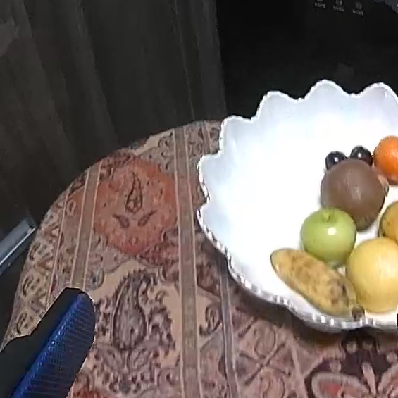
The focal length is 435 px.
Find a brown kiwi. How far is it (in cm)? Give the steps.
Position in the image: (351, 191)
Endpoints: (325, 172), (381, 209)
Apparent size = sqrt((381 - 325)^2 + (209 - 172)^2) = 67 px
Actual size: about 6.2 cm
Distance from the camera = focal length * actual size / apparent size = 435 * 6.2 / 67 = 40.3 cm
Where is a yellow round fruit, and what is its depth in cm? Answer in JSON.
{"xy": [380, 274], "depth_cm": 30.9}
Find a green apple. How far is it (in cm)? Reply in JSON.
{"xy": [329, 233], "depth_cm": 34.7}
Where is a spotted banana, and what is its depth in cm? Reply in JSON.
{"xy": [315, 277], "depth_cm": 32.3}
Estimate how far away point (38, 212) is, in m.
0.524
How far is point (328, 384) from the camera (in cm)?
30.1
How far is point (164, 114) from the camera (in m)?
0.705
